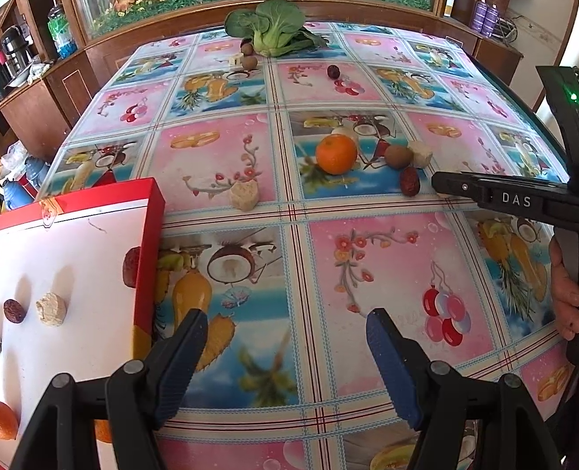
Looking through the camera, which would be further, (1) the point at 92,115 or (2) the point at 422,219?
(1) the point at 92,115

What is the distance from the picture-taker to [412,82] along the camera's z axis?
0.330 m

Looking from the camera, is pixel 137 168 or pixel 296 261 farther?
pixel 137 168

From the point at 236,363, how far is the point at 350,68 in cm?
39.5

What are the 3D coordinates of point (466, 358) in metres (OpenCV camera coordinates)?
(0.119, 0.081, 0.139)

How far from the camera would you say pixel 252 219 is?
7.84 inches

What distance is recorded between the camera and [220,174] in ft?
0.734

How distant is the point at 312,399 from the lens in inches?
5.21

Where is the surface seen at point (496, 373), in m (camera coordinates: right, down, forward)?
(0.146, 0.095, 0.130)

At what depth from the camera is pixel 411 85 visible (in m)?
0.325

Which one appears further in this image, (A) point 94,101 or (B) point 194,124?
(A) point 94,101

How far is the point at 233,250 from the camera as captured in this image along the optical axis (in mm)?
185

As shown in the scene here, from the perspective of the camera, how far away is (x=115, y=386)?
5.8cm

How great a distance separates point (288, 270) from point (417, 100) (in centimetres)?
29.2

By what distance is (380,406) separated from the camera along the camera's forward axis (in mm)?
128

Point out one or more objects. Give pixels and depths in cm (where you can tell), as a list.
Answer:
- red tray (147, 235): 15.4 cm
- orange fruit (1, 419)
- tabletop (377, 261): 18.0 cm
- dark date (15, 311)
- pale cut chunk (51, 308)

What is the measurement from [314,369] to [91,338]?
0.476 feet

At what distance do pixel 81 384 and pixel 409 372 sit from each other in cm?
10.6
